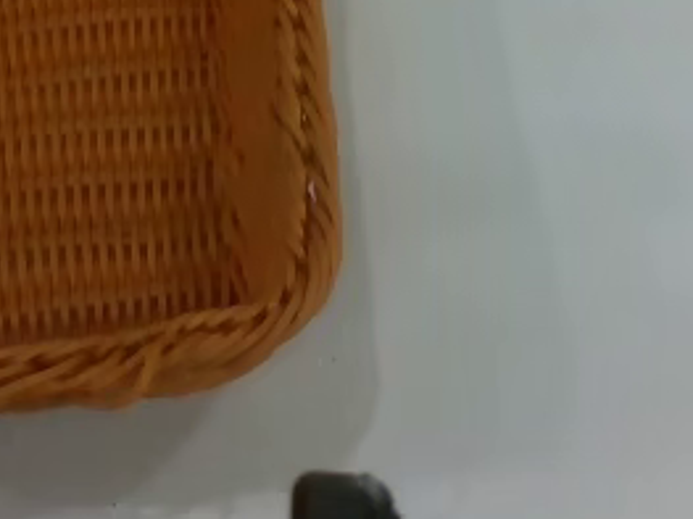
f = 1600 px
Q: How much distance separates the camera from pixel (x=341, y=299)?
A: 53.1 cm
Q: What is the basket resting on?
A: The basket is on a plain, smooth surface.
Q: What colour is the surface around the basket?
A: The surface is a pale grey or off-white.
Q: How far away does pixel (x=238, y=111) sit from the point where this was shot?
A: 53.8 cm
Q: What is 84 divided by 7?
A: 84 divided by 7 is 12.
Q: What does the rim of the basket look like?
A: The rim has a twisted, braided texture like rope.
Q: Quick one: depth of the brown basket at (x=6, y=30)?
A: 58.6 cm
